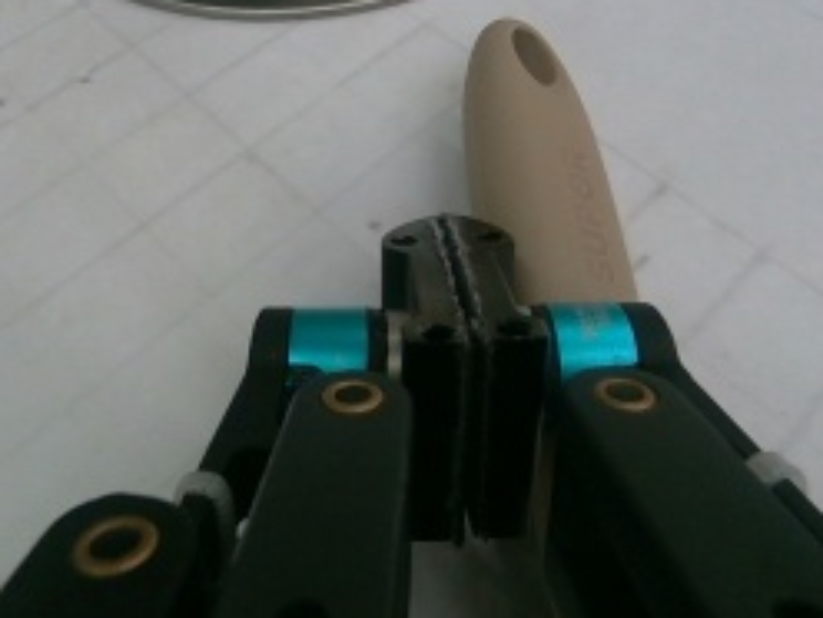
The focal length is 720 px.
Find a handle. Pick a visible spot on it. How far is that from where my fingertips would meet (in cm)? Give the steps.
Where the fingertips would meet: pixel (425, 296), depth ≈ 11.2 cm
Handle: pixel (542, 194), depth ≈ 9.2 cm
Forward = object depth − fingertip depth = 9.2 − 11.2 = -2.0 cm
Right of the fingertips ≈ 1.3 cm
Down from the fingertips ≈ -1.4 cm
Distance = √(forward² + right² + down²) = √((-2.0)² + 1.3² + (-1.4)²) = 2.8 cm
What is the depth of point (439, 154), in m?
0.13
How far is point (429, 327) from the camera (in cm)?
7.3
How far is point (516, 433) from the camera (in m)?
0.07
